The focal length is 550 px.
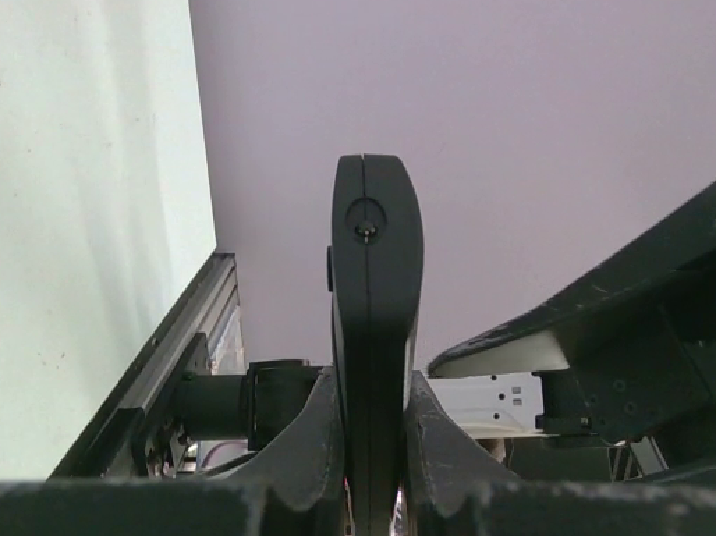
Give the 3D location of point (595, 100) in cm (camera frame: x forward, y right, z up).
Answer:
(72.0, 31.8, 22.3)

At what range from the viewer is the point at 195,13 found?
0.682 meters

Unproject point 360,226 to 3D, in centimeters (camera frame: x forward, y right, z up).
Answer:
(7.9, 0.0, 0.6)

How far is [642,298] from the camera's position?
19.0 centimetres

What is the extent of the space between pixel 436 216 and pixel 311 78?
9.85 inches

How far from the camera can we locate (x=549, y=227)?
78.5 centimetres

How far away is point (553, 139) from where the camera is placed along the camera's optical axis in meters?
0.738

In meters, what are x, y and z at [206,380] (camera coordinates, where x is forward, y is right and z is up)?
(0.516, -0.142, -0.107)

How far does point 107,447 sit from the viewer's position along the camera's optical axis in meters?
0.393

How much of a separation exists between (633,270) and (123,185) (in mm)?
372

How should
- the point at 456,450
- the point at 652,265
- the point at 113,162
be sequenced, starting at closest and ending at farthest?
1. the point at 456,450
2. the point at 652,265
3. the point at 113,162

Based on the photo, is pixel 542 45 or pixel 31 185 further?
pixel 542 45

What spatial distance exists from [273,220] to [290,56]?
0.217m

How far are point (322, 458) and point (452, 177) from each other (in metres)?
0.702

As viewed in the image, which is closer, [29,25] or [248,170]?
[29,25]

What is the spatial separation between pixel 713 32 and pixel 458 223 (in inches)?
15.98

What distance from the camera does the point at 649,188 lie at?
0.763 meters

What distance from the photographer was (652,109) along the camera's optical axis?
72.3 centimetres

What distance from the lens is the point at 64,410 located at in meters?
0.331

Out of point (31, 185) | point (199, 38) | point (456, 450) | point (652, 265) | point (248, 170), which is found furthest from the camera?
point (248, 170)

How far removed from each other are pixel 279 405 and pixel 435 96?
45.4 centimetres

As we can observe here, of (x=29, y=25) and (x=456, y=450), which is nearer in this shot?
(x=456, y=450)

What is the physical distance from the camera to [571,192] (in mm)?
765
